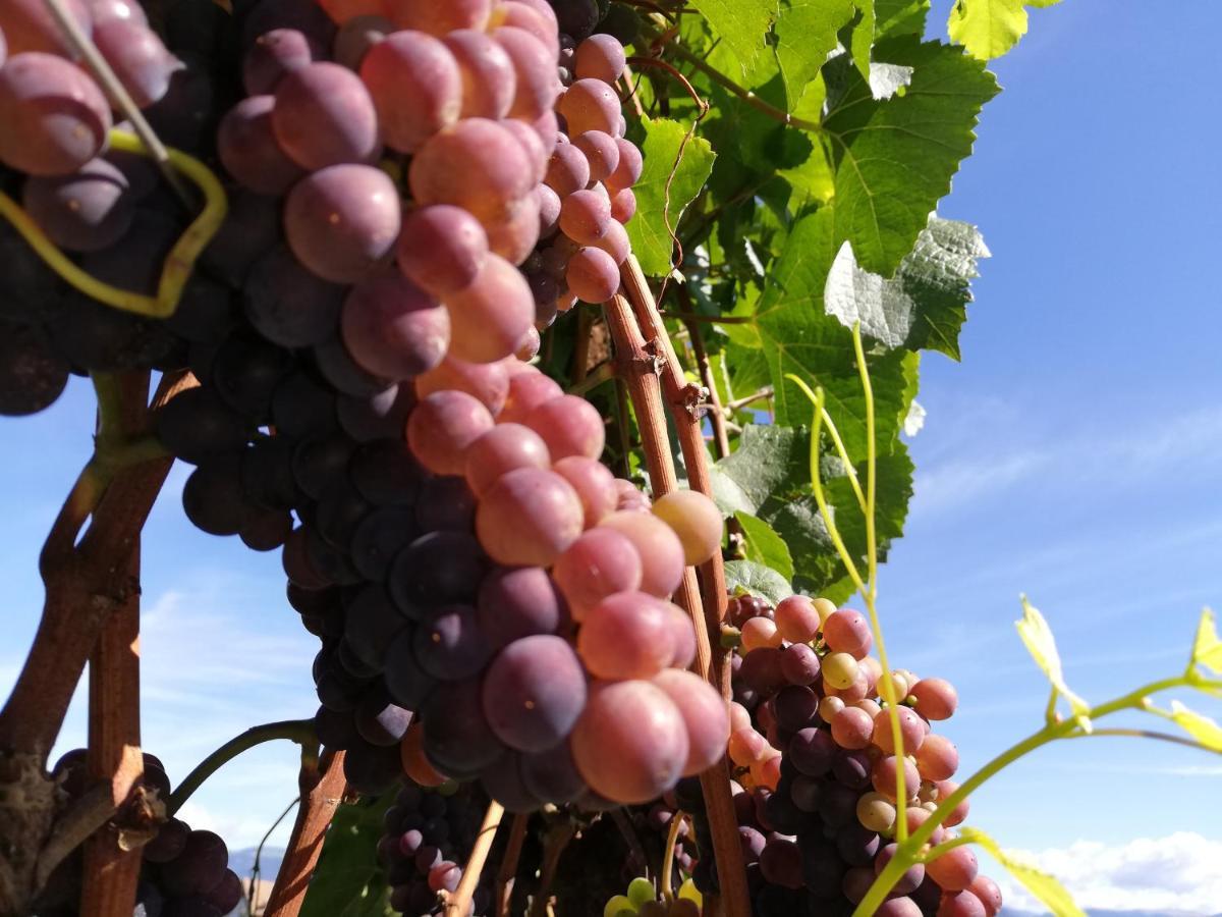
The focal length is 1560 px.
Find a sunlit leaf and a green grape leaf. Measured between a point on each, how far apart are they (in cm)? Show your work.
Sunlit leaf: at (1047, 654), depth ≈ 25.6 cm
Green grape leaf: at (902, 147), depth ≈ 49.7 cm
Difference in the image plane ≈ 13.3 cm
Depth difference = 49.7 − 25.6 = 24.1 cm
Total distance = √(difference in the image plane² + depth difference²) = √(13.3² + 24.1²) = 27.5 cm
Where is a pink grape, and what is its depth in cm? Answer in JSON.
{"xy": [629, 741], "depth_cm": 21.8}
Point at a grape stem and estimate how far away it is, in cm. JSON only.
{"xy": [238, 748], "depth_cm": 30.3}
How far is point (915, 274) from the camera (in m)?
0.514
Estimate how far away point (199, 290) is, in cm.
24.1
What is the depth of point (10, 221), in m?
0.229
